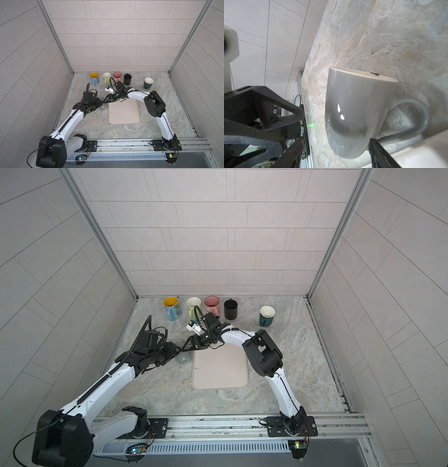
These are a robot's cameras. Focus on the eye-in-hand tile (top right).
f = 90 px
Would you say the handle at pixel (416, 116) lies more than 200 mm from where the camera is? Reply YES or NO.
NO
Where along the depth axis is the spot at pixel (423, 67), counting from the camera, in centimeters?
10.6
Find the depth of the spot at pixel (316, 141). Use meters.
0.289
